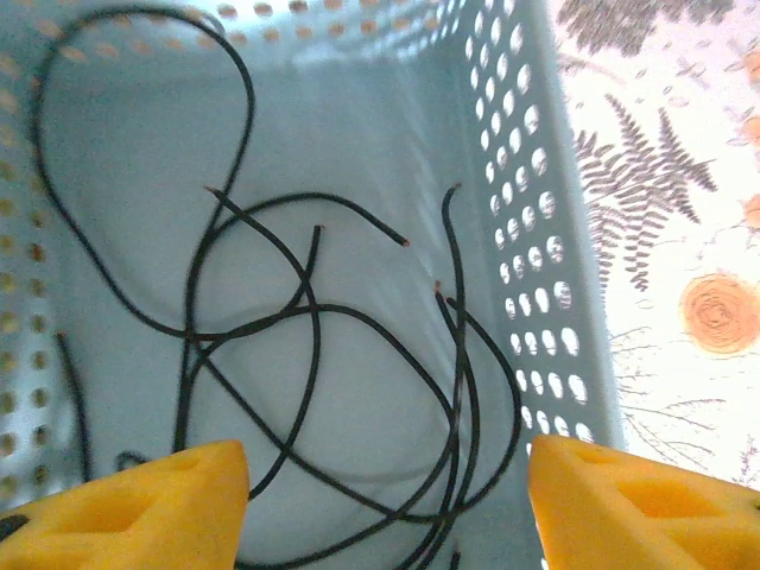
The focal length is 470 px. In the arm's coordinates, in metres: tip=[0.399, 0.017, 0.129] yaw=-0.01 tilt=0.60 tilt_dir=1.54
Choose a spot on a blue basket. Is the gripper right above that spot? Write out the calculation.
Blue basket: pixel (523, 178)
Going straight down, the gripper lands at: (382, 408)
Gap right in the image ≈ 0.051 m
Gap up in the image ≈ 0.084 m
Image right, in the arm's axes = (cos(yaw), sin(yaw)) = (cos(-0.01), sin(-0.01)) = (1.000, -0.010)
Image up, in the arm's axes = (-sin(yaw), cos(yaw)) = (0.010, 1.000)
Move = gap right × image right + gap up × image up = 0.051 × (1.000, -0.010) + 0.084 × (0.010, 1.000) = (0.052, 0.083) m
Goal = tip + move = (0.399, 0.017) + (0.052, 0.083) = (0.451, 0.100) m
Distance to move = √(0.052² + 0.083²) = 0.098 m
Lined up (within 0.02 m)? 0.098 ≥ 0.02, so no
